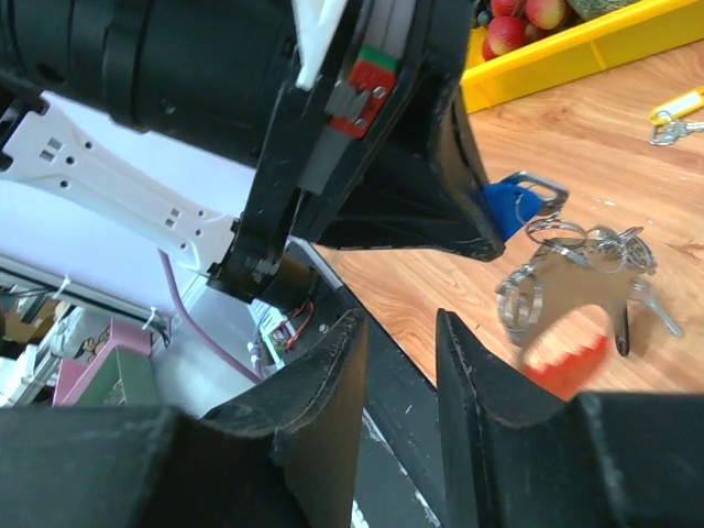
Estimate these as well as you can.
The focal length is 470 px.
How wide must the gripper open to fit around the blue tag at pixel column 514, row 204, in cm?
1.8 cm
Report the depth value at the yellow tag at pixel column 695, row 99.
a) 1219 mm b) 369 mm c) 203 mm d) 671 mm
b
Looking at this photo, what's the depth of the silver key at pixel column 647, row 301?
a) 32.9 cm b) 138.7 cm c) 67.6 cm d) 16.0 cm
a
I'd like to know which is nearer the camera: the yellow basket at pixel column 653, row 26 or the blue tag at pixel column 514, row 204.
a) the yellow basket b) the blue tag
b
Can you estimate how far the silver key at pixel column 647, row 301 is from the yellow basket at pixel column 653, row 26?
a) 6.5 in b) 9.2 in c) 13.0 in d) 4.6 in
b
